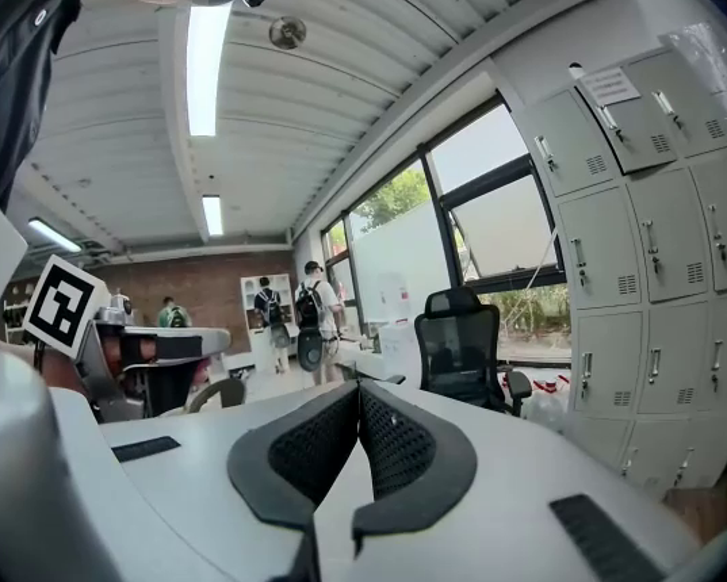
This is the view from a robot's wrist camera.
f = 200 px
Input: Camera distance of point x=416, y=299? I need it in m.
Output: 2.23
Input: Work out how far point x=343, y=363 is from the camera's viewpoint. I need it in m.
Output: 3.13
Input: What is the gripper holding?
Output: The gripper isn't holding anything.
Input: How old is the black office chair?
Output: I can't tell the chair's age from a photo.
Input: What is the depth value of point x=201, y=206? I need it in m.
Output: 2.29
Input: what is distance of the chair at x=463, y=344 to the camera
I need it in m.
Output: 1.10
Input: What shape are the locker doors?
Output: The locker doors are rectangular.
